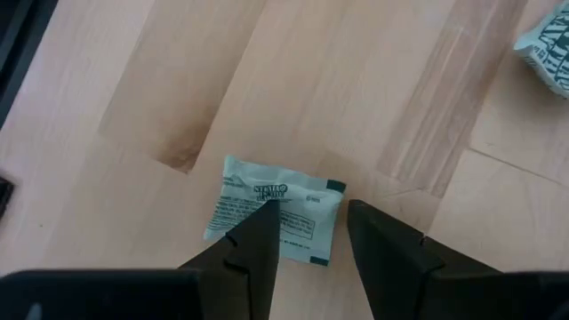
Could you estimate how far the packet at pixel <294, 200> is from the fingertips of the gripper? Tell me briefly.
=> 8 millimetres in a straight line.
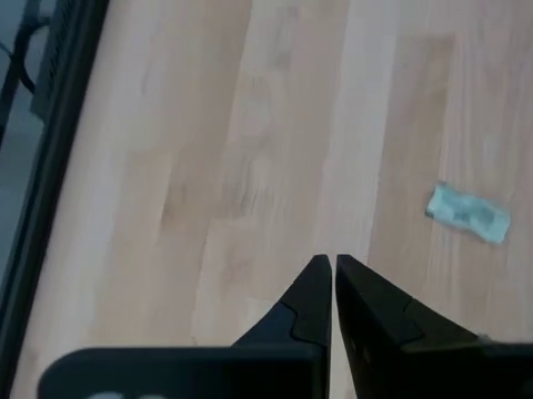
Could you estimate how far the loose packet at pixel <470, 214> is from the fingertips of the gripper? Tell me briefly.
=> 213 millimetres in a straight line.
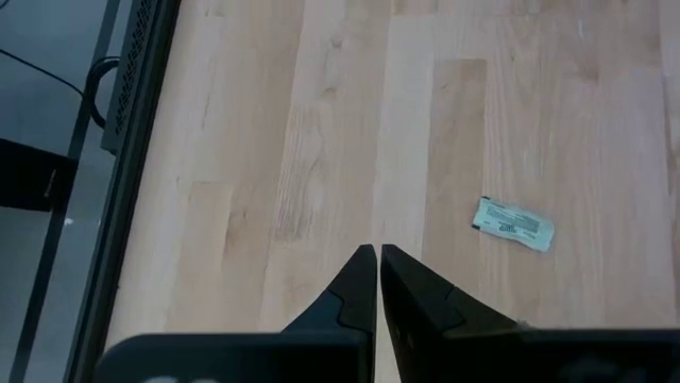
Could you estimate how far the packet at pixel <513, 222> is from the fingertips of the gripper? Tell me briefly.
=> 218 millimetres in a straight line.
